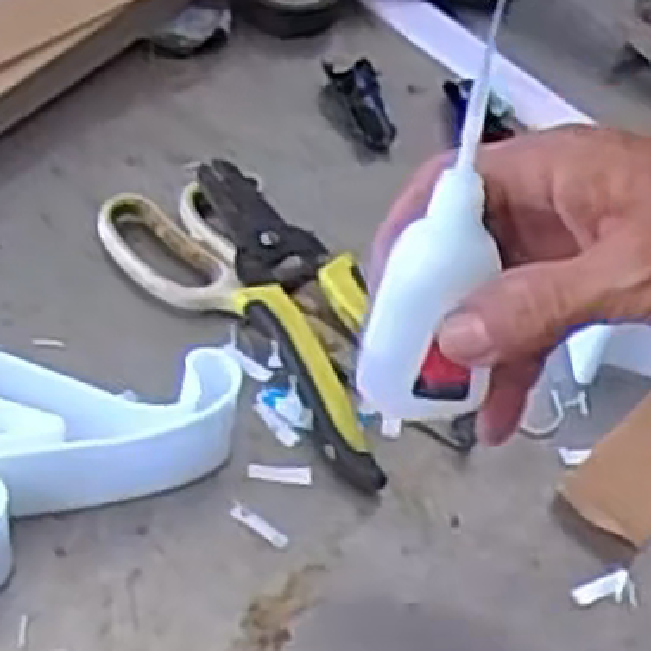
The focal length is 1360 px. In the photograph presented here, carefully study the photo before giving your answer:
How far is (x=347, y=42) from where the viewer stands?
743 millimetres

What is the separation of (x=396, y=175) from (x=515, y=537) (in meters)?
0.21

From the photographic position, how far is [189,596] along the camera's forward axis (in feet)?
1.64

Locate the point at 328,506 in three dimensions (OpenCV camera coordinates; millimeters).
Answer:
(1, 70, 533)

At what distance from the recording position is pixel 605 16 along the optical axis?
0.78 meters

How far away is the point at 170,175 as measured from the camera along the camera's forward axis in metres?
0.65

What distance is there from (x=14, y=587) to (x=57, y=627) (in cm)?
2.2

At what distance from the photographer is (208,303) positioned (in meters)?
0.59

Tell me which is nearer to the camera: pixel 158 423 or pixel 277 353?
pixel 158 423

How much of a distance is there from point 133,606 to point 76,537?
0.04 m

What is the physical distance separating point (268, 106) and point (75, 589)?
0.30 metres

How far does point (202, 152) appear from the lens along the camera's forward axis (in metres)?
0.66

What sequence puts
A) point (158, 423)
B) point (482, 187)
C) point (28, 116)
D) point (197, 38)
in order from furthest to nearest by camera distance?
point (197, 38), point (28, 116), point (158, 423), point (482, 187)

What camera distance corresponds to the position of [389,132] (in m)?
0.70

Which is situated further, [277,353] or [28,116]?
[28,116]

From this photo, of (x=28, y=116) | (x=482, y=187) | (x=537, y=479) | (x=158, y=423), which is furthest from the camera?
(x=28, y=116)

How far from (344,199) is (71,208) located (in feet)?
0.42

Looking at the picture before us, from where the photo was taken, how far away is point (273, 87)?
28.06 inches

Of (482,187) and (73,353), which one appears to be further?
(73,353)

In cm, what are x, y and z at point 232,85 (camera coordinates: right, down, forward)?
(-4.9, -12.6, 70.7)

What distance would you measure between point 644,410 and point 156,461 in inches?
8.55

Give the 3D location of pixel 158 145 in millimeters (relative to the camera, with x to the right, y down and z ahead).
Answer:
(-82, -88, 660)

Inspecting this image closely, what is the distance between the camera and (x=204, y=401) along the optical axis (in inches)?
19.94
